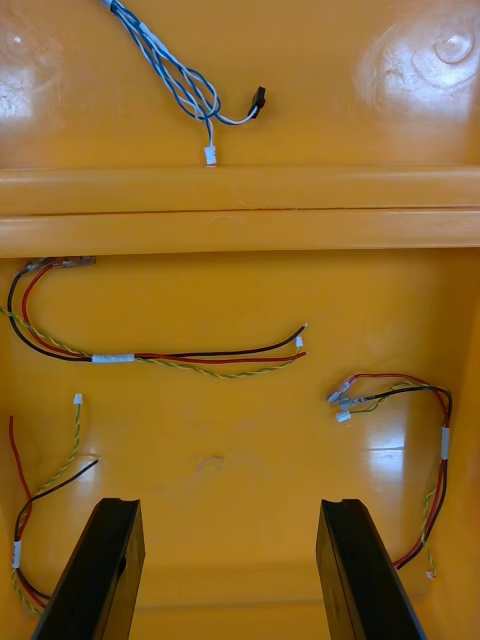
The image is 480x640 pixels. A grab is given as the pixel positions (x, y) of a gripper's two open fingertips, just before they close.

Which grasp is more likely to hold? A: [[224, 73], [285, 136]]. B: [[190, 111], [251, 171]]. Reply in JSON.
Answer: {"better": "A", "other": "misses"}

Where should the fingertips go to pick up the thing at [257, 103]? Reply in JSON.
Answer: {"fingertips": [[217, 78], [288, 139]]}

